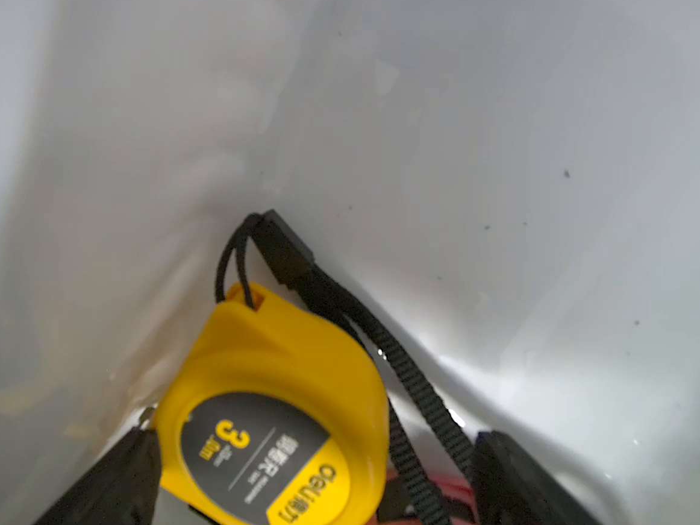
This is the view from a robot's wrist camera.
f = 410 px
The left/right gap between the gripper fingers and the tape measure measures 0.9 centimeters to the left.
The estimated depth of the tape measure from the camera is 8.3 centimeters.
To line up on the tape measure, the camera view shows the gripper should go up.
